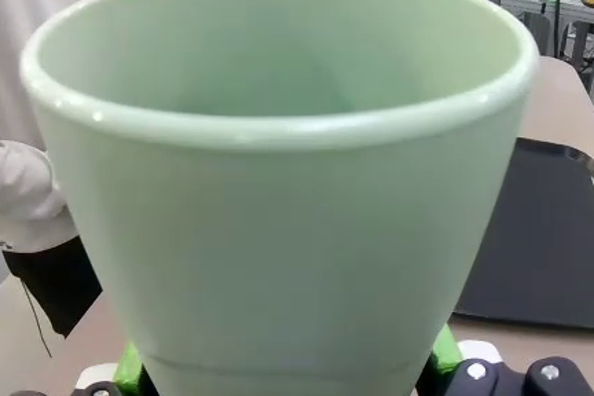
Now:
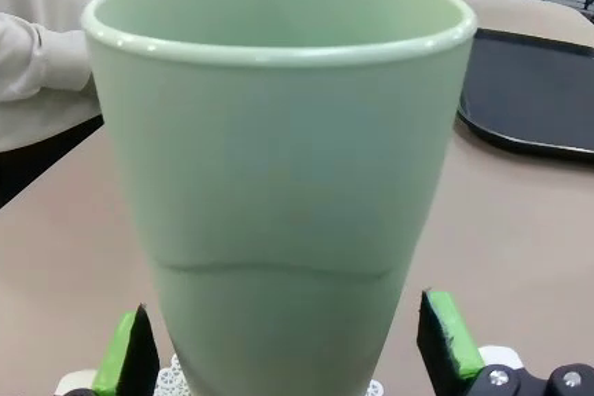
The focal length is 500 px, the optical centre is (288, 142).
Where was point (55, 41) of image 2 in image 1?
hidden
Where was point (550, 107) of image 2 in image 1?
[504, 245]
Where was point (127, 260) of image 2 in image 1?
out of view
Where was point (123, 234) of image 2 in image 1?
hidden
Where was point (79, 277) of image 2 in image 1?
out of view
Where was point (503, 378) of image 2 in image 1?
on the gripper
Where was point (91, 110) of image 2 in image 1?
hidden
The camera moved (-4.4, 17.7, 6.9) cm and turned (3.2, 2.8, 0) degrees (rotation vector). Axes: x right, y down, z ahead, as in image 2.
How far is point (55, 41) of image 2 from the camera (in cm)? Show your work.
In image 1: hidden, so can't triangulate
Depth by eye ≈ 50.4 cm
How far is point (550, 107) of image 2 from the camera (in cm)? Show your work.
In image 1: (504, 245)
Lens distortion: too large to triangulate
Depth by eye ≈ 44.5 cm
